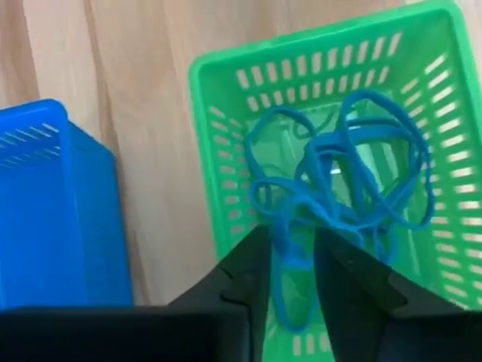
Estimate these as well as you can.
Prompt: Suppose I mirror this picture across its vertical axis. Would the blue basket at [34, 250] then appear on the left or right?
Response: right

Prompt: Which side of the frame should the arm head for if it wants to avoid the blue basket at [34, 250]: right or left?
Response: right

